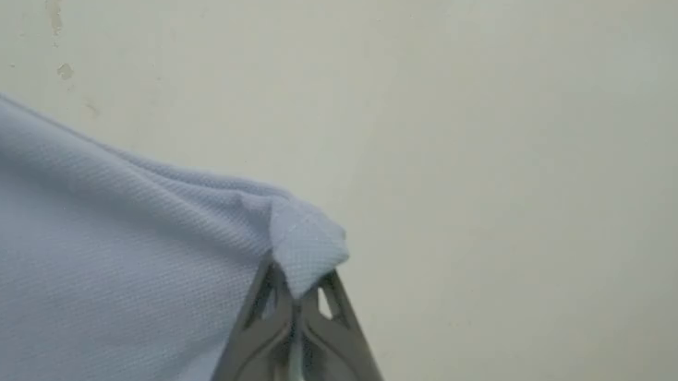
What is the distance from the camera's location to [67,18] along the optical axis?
459 millimetres

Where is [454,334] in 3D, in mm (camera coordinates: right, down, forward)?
(130, 165, 530)

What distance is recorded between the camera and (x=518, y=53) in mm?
502

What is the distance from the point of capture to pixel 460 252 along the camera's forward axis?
51.9cm

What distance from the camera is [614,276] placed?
0.534 m

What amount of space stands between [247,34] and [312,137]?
129 mm

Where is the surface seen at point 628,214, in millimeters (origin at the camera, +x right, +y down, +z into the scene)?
(318, 27, 527)

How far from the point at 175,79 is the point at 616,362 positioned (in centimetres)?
59.4

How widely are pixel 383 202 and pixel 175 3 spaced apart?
30.6 centimetres

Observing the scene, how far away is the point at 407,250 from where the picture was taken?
0.514 m

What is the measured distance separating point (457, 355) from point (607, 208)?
23.3 cm

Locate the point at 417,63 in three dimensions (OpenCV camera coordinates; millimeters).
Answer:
(82, -135, 495)

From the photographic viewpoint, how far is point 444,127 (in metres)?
0.503

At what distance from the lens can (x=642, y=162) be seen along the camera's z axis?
52.3 cm

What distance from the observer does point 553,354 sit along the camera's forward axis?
21.30 inches

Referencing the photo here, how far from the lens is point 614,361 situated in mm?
547

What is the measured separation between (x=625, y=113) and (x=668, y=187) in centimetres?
9.7

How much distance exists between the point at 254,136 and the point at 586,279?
0.403m
